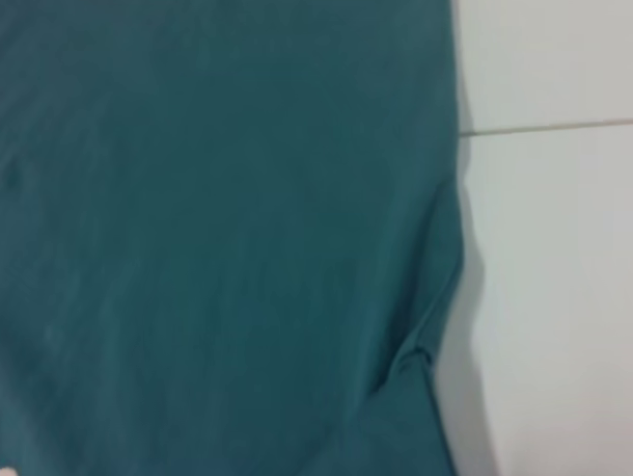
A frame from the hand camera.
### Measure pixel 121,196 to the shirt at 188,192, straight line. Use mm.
36 mm

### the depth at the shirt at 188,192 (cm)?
31.2 cm

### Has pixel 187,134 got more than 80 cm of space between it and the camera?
no

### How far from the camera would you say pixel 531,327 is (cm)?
24.3 cm

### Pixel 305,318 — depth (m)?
0.262 m

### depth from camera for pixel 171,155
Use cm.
32.8 cm

